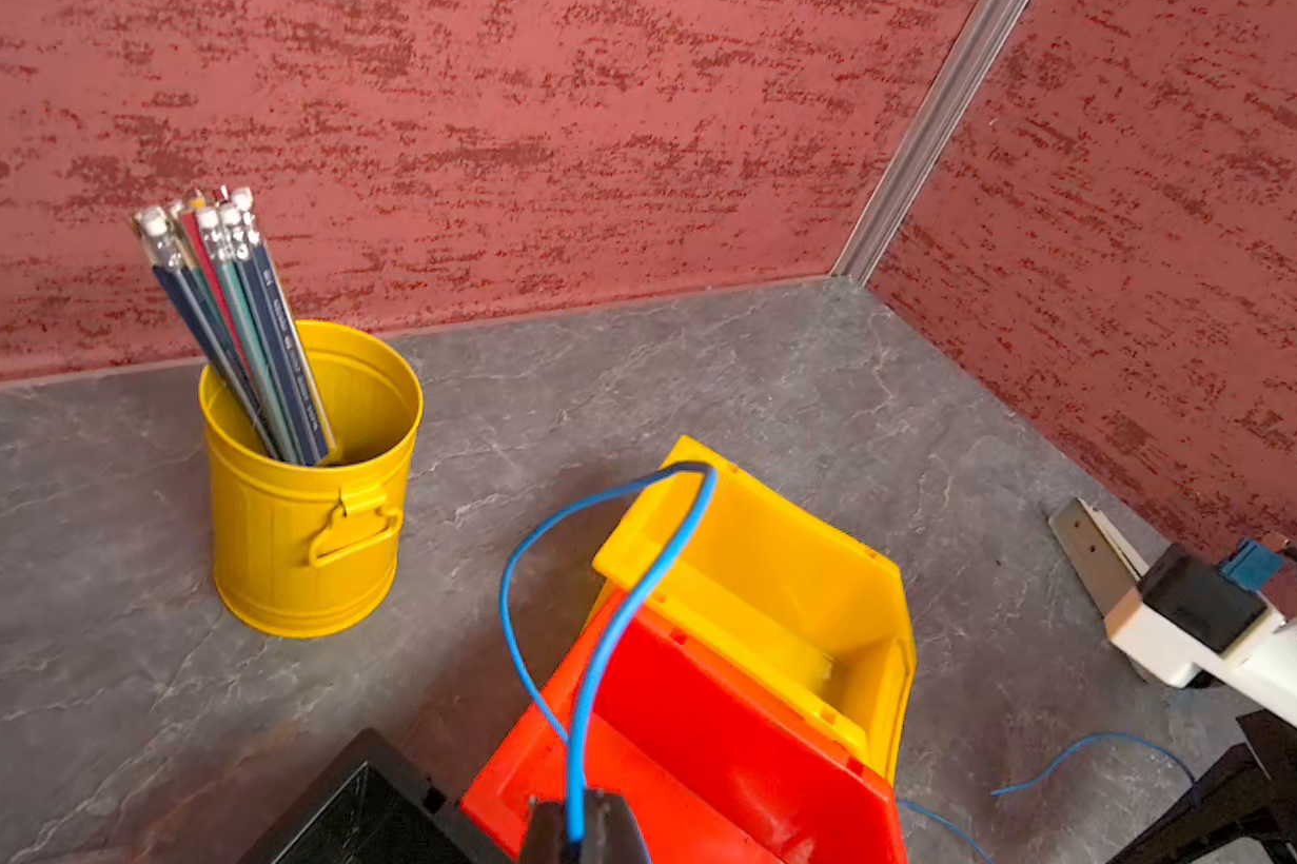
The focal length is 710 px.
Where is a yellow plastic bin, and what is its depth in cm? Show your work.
Pixel: (309, 528)
Edges: (211, 486), (408, 471)
Size in pixels = sqrt((408 - 211)^2 + (486 - 471)^2) = 198 px
Real size ≈ 8.2 cm
Distance = focal length * real size / size in pixels = 710 * 8.2 / 198 = 29.4 cm
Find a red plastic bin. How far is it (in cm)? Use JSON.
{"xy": [766, 818], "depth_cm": 33.6}
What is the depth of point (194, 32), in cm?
37.4
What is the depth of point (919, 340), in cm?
79.7
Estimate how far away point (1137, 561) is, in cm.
57.1
